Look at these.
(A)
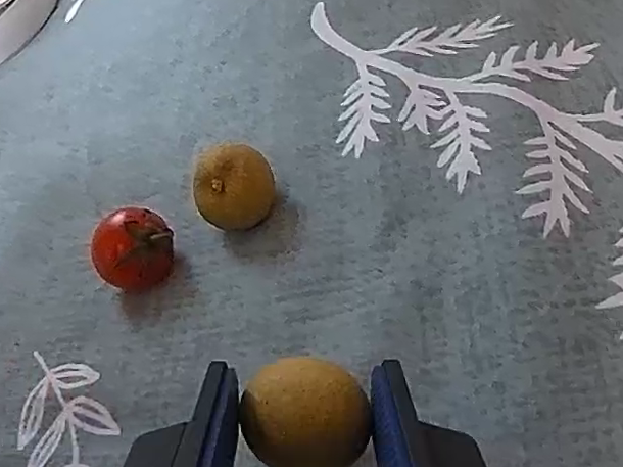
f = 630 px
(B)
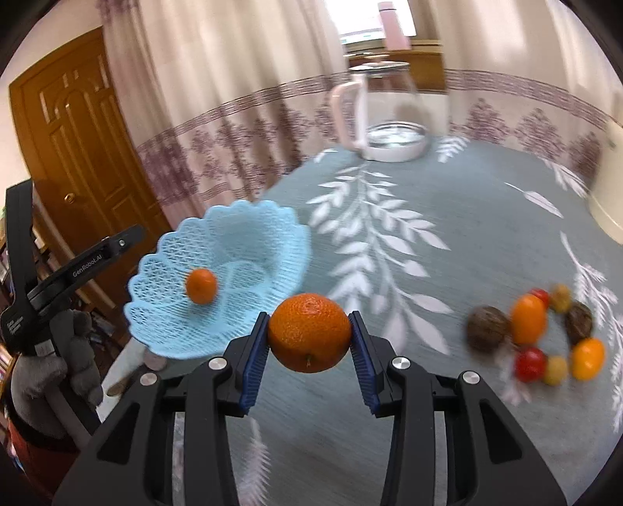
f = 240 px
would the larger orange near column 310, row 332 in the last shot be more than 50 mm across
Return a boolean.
False
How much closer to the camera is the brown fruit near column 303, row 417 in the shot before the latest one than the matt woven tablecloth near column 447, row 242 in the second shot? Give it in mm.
127 mm.
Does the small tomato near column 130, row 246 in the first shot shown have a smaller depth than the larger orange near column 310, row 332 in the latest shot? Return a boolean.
False
